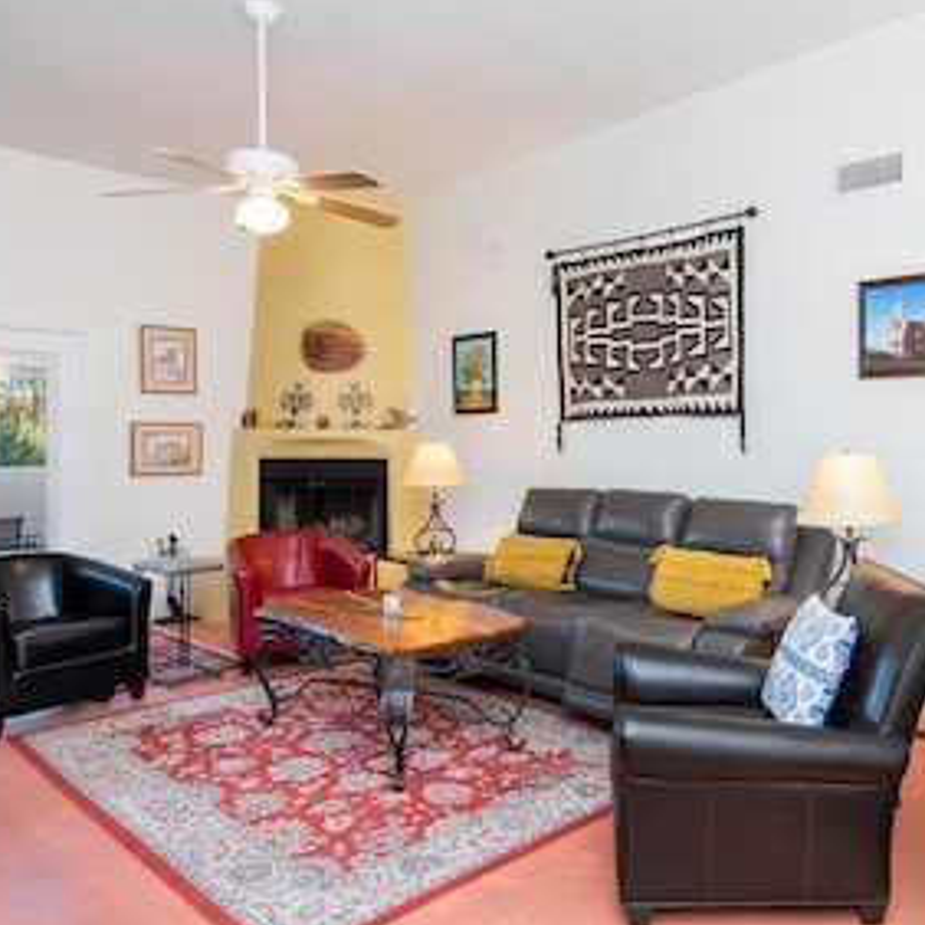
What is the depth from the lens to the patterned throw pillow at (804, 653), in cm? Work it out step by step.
Edge pixels: (833, 605), (784, 724)
True size parallel to the image plane ≈ 36.6 cm
Apparent size = sqrt((833 - 784)^2 + (724 - 605)^2) = 129 px
Focal length ≈ 880 px
Distance = focal length * true size / apparent size = 880 * 36.6 / 129 = 249.7 cm
